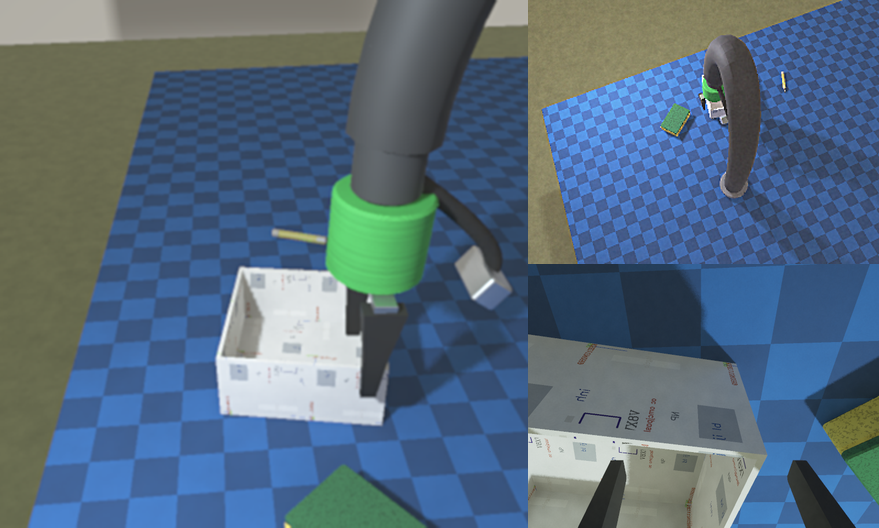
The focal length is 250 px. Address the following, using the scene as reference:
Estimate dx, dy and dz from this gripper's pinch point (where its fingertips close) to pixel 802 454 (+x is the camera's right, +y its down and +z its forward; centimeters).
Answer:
(7.1, 1.2, 8.2)

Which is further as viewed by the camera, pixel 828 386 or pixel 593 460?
pixel 593 460

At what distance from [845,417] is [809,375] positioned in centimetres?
3.9

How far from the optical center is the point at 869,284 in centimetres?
12.1

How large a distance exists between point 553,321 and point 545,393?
0.05 meters

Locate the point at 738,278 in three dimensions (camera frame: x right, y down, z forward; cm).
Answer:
(1.6, -5.4, 11.5)

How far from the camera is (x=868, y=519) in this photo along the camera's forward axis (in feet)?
0.80

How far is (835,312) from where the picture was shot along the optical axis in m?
0.13

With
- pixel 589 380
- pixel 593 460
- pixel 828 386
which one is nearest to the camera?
pixel 589 380

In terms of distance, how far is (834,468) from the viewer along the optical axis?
7.82 inches

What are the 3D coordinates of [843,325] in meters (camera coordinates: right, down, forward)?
(0.071, -0.036, 0.131)

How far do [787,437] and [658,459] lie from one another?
0.09m

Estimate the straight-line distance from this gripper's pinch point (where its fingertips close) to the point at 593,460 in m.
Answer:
0.11

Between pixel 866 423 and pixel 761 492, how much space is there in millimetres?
102

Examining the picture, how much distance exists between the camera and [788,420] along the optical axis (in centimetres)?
16.7

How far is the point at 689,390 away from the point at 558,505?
164 millimetres

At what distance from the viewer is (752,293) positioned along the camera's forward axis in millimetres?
119

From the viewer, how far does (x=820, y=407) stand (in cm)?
16.2

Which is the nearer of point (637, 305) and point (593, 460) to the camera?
point (637, 305)

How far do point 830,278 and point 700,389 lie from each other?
0.08 m

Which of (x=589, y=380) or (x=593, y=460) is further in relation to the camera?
(x=593, y=460)

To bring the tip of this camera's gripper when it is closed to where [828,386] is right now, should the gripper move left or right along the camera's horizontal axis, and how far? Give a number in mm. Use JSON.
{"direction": "right", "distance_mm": 72}

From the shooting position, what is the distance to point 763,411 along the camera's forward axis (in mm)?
161

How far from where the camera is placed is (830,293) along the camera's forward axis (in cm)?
12.2

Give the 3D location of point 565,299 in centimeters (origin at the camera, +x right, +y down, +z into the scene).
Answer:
(-6.7, -4.7, 11.4)

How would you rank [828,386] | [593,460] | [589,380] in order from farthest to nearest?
[593,460] > [828,386] > [589,380]
